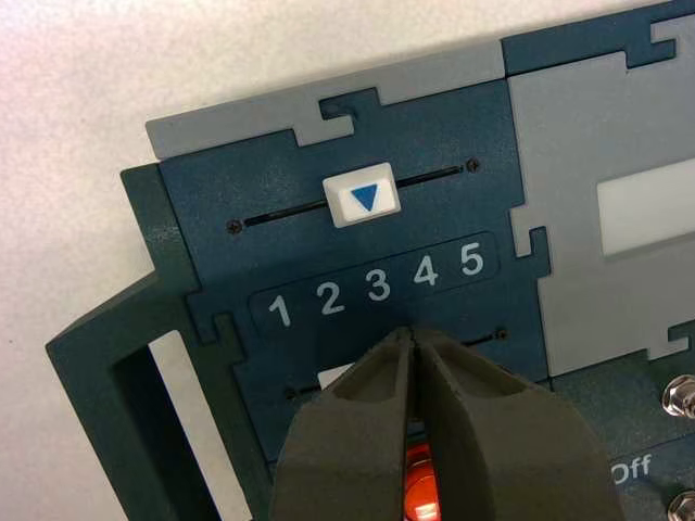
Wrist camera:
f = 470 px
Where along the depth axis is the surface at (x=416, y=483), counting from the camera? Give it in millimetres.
around 151 mm
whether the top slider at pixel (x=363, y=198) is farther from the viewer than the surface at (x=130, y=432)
no
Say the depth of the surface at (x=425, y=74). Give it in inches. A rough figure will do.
around 5 in
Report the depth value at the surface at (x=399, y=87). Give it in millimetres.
around 128 mm
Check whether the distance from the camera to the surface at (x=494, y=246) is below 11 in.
yes
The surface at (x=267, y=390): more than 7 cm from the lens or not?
yes
